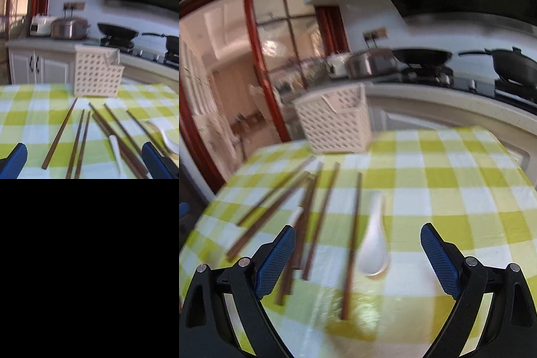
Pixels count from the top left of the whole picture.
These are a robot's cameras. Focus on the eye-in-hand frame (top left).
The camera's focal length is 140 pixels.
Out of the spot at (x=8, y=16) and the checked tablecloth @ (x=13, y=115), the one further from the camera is the spot at (x=8, y=16).
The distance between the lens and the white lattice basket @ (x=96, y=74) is 41cm.
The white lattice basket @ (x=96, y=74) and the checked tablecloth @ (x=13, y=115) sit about 26cm from each other.
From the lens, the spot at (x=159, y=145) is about 27cm away.
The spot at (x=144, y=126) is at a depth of 33cm.
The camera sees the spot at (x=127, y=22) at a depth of 113cm.
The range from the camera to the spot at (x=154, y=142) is 28cm.
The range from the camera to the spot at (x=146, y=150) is 10cm.
